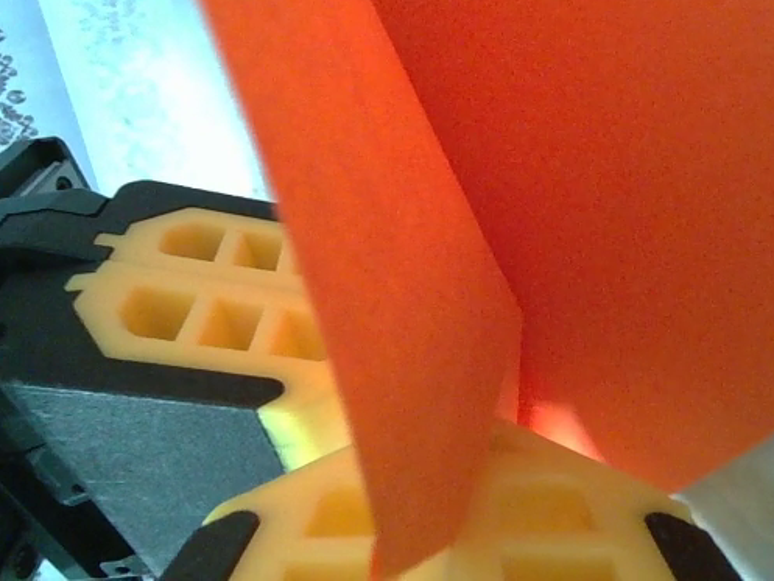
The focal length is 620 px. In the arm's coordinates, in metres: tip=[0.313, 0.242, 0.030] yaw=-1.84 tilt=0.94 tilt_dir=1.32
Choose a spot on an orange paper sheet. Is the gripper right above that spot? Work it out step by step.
Orange paper sheet: pixel (671, 42)
Going straight down, the gripper lands at: (552, 389)
Gap right in the picture ≈ 0.013 m
Gap up in the picture ≈ 0.060 m
Picture right, in the arm's axes = (cos(yaw), sin(yaw)) = (cos(-1.84), sin(-1.84)) = (-0.266, -0.964)
Picture up, in the arm's axes = (-sin(yaw), cos(yaw)) = (0.964, -0.266)
Move = gap right × picture right + gap up × picture up = 0.013 × (-0.266, -0.964) + 0.060 × (0.964, -0.266) = (0.054, -0.028) m
Goal = tip + move = (0.313, 0.242) + (0.054, -0.028) = (0.367, 0.214) m
Length of the move = √(0.054² + (-0.028)²) = 0.061 m
Lined up (within 0.02 m)? 0.061 ≥ 0.02, so no
